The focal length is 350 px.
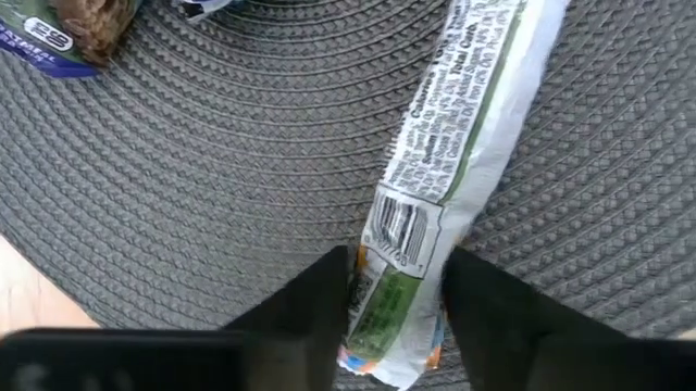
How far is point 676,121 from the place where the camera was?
94 mm

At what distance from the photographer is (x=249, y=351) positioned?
0.128 feet

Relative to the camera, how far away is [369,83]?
4.20 inches

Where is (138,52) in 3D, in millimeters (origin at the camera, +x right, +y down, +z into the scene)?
(-73, -50, 120)

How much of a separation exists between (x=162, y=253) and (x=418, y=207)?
0.298ft

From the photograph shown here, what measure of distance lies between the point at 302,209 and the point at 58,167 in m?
0.095

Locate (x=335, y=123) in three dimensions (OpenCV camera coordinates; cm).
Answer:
(-0.5, -2.3, 10.9)

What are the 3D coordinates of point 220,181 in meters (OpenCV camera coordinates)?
(-0.044, -0.006, 0.117)

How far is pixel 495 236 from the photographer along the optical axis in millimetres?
103

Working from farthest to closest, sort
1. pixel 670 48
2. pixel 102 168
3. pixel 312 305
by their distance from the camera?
pixel 102 168 → pixel 670 48 → pixel 312 305

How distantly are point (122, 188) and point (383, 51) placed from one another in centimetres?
10.1

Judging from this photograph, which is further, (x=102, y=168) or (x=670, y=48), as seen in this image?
(x=102, y=168)

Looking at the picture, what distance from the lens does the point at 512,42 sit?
0.080 meters

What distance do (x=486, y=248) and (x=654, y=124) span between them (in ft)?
0.183

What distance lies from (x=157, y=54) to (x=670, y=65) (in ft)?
0.507

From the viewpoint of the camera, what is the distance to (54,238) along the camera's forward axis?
5.09 inches

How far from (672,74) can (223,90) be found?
130 millimetres

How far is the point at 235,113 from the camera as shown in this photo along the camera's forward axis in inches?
4.53

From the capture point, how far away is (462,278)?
0.083m

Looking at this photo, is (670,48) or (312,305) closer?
(312,305)

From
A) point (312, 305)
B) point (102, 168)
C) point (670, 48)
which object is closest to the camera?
point (312, 305)

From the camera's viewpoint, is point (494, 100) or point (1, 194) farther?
point (1, 194)

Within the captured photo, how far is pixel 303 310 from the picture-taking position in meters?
0.065
